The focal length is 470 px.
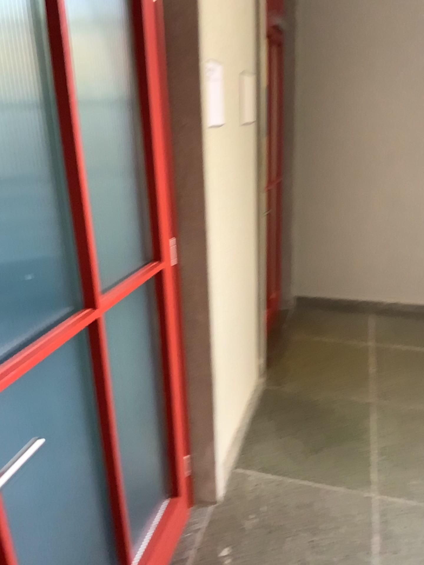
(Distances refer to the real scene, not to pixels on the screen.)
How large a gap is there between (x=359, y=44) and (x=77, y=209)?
3084 mm

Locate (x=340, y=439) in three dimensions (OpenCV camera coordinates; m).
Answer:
(0.63, 0.79, 2.34)

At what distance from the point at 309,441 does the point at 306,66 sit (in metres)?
2.66

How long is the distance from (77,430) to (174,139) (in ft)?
3.03

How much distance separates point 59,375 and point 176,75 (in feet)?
3.17

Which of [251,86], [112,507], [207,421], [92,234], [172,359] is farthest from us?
[251,86]

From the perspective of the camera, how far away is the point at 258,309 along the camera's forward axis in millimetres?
2842

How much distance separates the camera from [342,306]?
3920 mm

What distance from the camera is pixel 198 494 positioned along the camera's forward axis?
195 centimetres

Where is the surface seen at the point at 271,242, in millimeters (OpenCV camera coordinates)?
(432, -280, 3451)

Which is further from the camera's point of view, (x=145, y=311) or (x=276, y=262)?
(x=276, y=262)

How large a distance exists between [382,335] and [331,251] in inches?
32.2

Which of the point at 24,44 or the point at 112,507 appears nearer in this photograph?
the point at 24,44

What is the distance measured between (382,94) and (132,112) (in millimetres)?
2687

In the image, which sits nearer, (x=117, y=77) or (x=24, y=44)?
(x=24, y=44)

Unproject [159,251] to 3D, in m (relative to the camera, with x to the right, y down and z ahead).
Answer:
(-0.17, -0.09, 1.51)

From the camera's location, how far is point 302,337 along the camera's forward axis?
346 centimetres

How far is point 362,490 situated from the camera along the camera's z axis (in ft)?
6.62

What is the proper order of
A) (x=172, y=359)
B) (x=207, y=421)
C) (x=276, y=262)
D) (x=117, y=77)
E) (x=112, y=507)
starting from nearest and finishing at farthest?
(x=112, y=507) < (x=117, y=77) < (x=172, y=359) < (x=207, y=421) < (x=276, y=262)

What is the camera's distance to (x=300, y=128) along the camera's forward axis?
3623mm

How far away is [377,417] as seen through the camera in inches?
97.9

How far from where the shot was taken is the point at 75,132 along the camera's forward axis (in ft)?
3.19

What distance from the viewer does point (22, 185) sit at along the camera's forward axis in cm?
90
